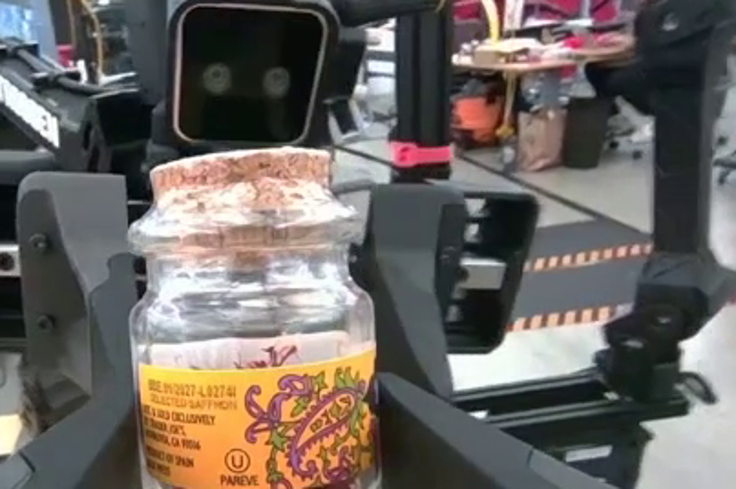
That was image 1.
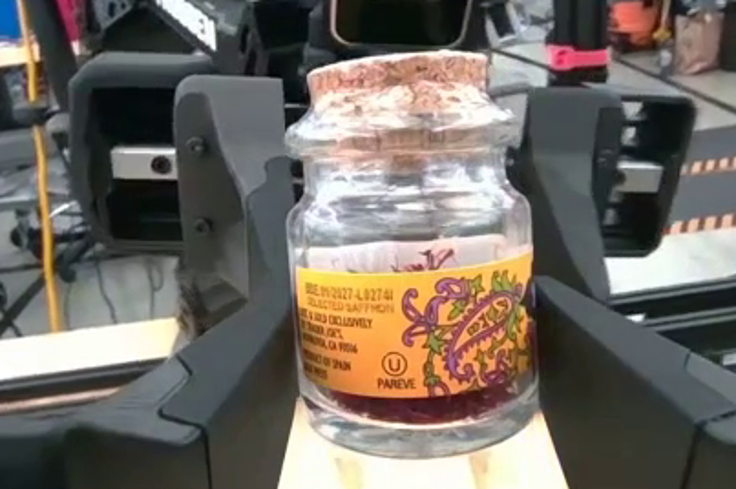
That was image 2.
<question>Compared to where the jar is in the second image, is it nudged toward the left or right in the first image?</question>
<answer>left</answer>
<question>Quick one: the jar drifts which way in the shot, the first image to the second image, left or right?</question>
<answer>right</answer>
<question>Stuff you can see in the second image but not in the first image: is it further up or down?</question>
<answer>down</answer>
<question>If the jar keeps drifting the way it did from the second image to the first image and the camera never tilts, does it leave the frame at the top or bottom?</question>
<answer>bottom</answer>
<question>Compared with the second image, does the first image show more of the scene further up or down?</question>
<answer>up</answer>
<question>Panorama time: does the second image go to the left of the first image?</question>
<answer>yes</answer>
